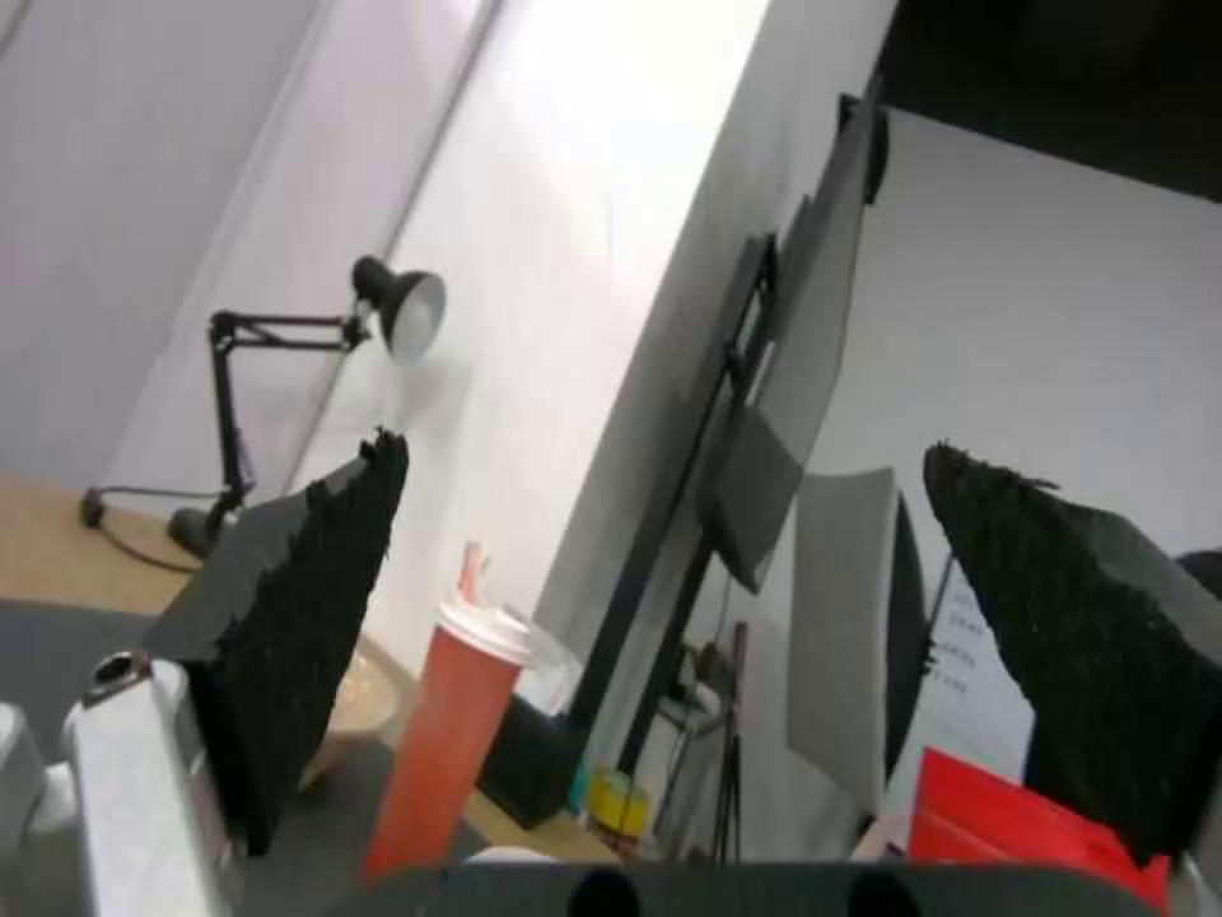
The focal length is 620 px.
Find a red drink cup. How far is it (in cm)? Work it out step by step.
Location: (477, 657)
Opposite edges: (404, 736), (483, 759)
Size in the image = √((483 - 404)² + (759 - 736)²) = 82 px
Physical size ≈ 6.5 cm
Distance = focal length · physical size / size in the image = 620 · 6.5 / 82 = 49.1 cm
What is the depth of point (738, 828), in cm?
268.6
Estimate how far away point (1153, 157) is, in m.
2.90
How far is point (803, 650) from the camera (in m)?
2.06
